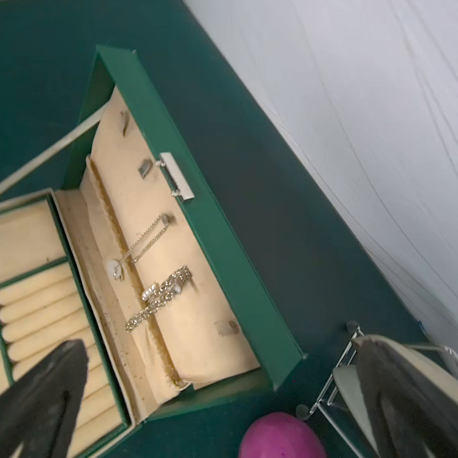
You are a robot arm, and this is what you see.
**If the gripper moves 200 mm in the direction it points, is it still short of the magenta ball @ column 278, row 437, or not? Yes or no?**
no

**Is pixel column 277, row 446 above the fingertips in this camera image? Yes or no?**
no

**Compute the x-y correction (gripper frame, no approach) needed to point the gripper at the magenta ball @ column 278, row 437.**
right by 2.3 in; down by 8.7 in

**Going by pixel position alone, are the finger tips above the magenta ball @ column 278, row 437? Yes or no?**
yes

